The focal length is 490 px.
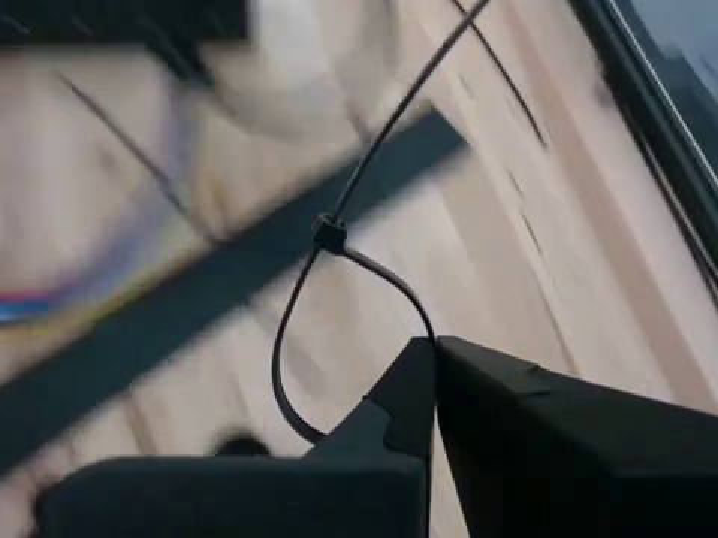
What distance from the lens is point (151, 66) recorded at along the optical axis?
38.9cm

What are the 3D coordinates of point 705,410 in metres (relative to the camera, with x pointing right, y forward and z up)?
(0.245, 0.326, -0.100)

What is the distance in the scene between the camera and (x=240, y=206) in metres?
0.356

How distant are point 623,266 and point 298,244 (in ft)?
0.798

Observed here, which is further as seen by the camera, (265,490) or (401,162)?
(401,162)

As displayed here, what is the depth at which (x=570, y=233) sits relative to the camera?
0.362 meters

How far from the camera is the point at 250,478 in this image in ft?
0.116

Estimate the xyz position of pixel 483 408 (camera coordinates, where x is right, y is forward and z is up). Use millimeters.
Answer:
(19, 72, -21)

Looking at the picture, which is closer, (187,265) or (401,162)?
(187,265)

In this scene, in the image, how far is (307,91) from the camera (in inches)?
15.31

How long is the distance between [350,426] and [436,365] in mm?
29

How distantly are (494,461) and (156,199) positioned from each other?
341 mm

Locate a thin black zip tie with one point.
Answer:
(331, 238)

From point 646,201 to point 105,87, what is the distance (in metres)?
0.433

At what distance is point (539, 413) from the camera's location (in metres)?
0.059

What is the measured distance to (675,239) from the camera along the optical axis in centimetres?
36.4

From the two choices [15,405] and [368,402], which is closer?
[368,402]

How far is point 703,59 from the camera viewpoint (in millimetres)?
1494
